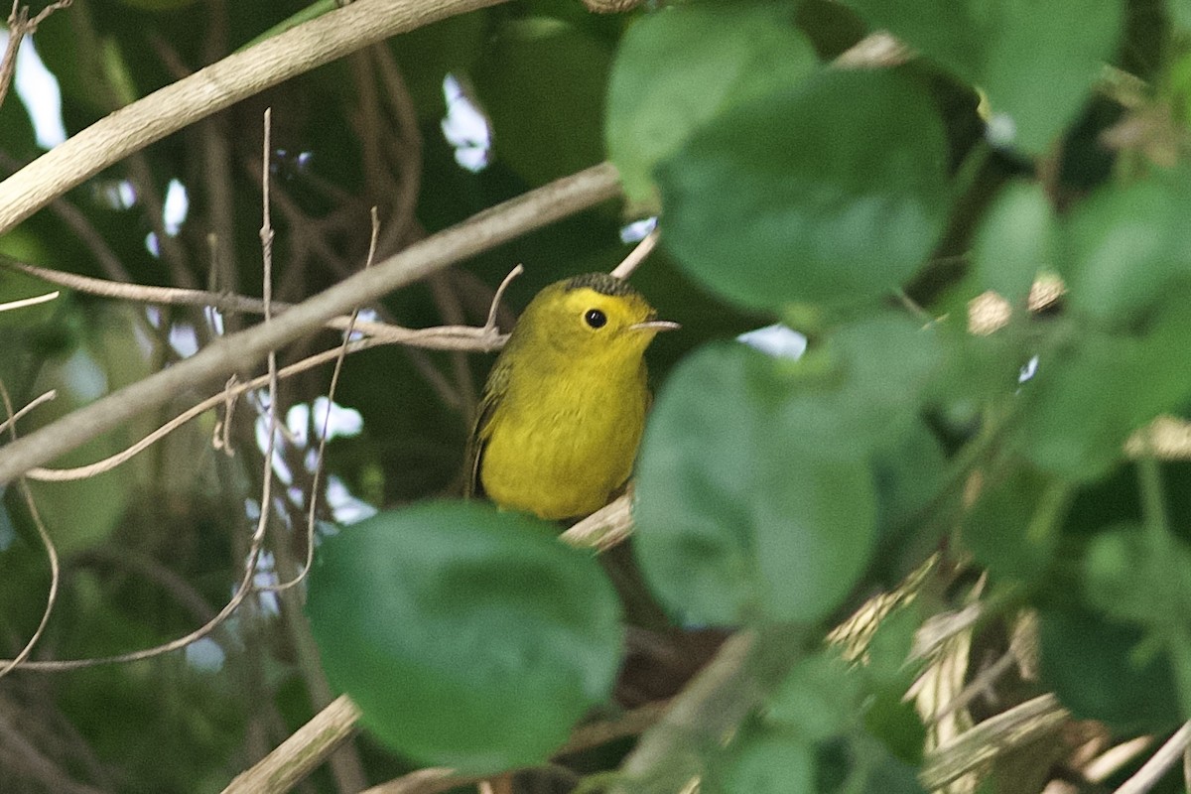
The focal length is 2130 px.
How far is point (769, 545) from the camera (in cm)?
41.0
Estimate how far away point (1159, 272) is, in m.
0.40
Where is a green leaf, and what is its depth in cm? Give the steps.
Position in the image: (463, 633)
Edge pixels: (311, 579), (611, 684)
Span in pixels = √((611 - 311)² + (684 - 579)²) = 318 px
Physical span ≈ 6.5 cm
Depth = focal length · physical span / span in pixels = 2130 · 6.5 / 318 = 43.5 cm
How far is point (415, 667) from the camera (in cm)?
43.5
